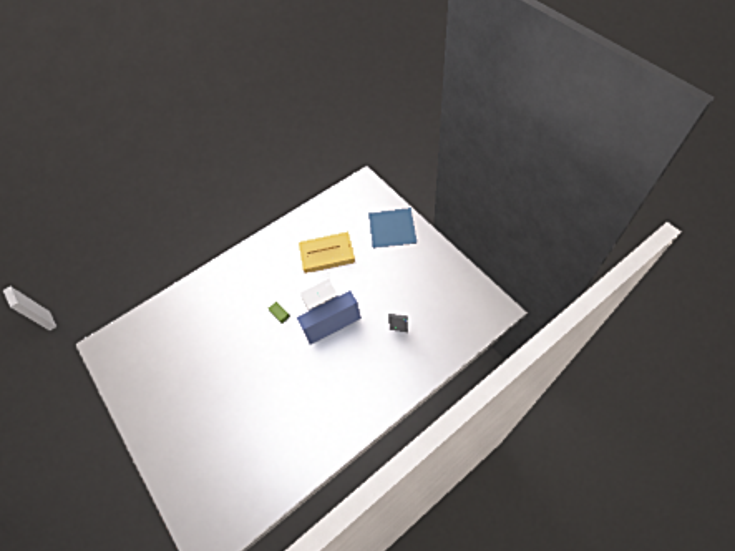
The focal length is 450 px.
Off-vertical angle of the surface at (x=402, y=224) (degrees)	90°
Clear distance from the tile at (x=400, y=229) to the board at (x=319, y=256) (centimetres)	4.4 cm
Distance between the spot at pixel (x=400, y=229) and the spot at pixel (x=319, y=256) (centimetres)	20.4 cm
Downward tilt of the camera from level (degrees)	58°
